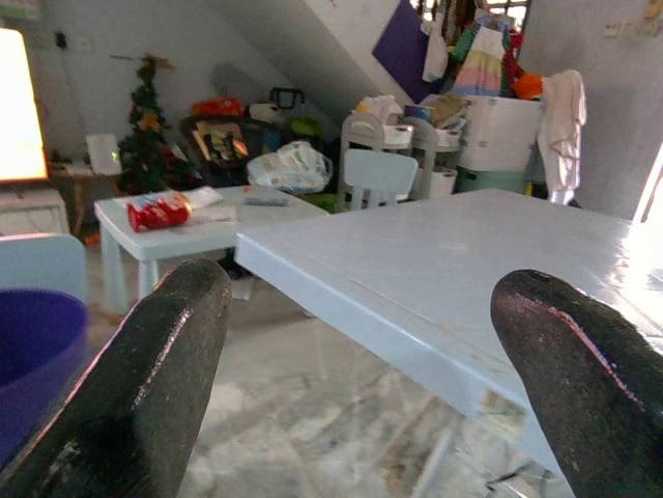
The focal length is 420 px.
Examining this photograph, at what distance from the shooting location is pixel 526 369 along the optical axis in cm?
8.7

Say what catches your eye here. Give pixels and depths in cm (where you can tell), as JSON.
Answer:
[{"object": "packet", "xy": [159, 211], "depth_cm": 126.5}, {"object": "bin", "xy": [31, 343]}]

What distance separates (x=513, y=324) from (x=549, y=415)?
0.82 inches

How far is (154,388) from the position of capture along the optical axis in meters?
0.063

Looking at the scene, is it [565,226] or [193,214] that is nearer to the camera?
[565,226]

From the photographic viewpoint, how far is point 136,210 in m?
1.247

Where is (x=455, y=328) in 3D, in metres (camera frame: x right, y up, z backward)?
(0.113, -0.077, -0.387)

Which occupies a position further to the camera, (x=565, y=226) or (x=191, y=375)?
(x=565, y=226)

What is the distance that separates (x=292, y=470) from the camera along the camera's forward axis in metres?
1.055

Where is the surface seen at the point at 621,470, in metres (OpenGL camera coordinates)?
(0.044, -0.034, -0.063)

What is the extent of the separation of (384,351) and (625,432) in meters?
0.334

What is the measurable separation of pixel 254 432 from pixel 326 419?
0.210 meters

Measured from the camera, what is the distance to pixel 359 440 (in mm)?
1164

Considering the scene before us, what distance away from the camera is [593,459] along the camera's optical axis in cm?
6.8

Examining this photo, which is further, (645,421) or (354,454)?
(354,454)

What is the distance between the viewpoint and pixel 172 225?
1.307m

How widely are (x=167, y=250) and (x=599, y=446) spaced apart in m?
1.243

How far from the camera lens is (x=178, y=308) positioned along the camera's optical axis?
0.240 ft
